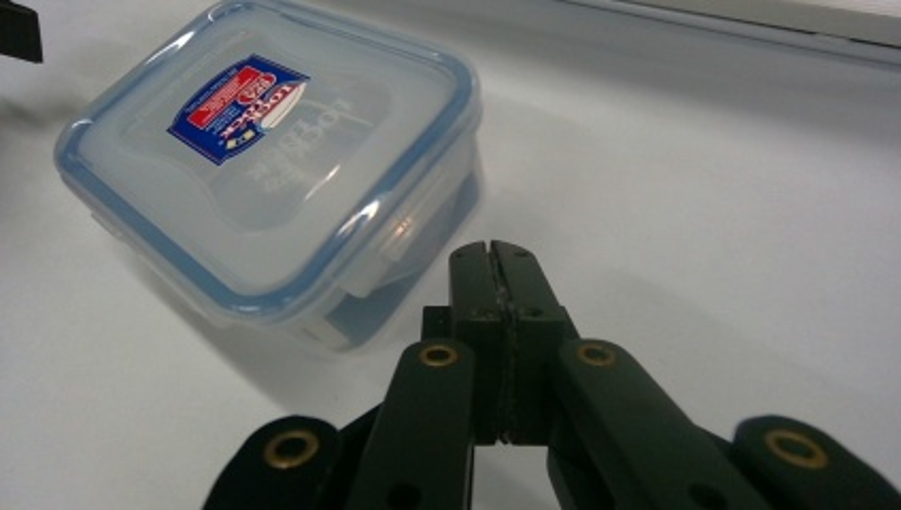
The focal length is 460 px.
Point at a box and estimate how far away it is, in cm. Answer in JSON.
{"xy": [270, 160], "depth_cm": 12.3}
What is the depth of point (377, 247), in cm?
11.1
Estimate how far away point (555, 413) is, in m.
0.07
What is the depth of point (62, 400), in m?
0.16
